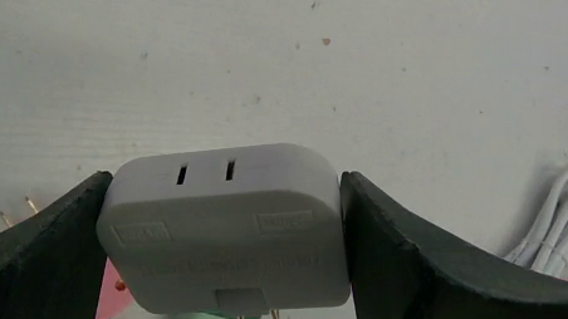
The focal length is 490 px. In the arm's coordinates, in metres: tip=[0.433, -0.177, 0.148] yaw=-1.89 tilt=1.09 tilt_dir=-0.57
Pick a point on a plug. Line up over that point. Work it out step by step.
Plug: at (224, 227)
Going straight down, the gripper lands at: (231, 181)
Offset right in the image ≈ -0.011 m
Offset up in the image ≈ -0.012 m
Image right, in the arm's axes = (cos(yaw), sin(yaw)) = (cos(-1.89), sin(-1.89)) = (-0.314, -0.949)
Image up, in the arm's axes = (-sin(yaw), cos(yaw)) = (0.949, -0.314)
Move = offset right * image right + offset up * image up = -0.011 * (-0.314, -0.949) + (-0.012) * (0.949, -0.314) = (-0.008, 0.014) m
Goal = tip + move = (0.433, -0.177) + (-0.008, 0.014) = (0.425, -0.163) m
Length of the move = sqrt((-0.008)^2 + 0.014^2) = 0.016 m
Lined up already (within 0.02 m)? 0.016 < 0.02, so yes
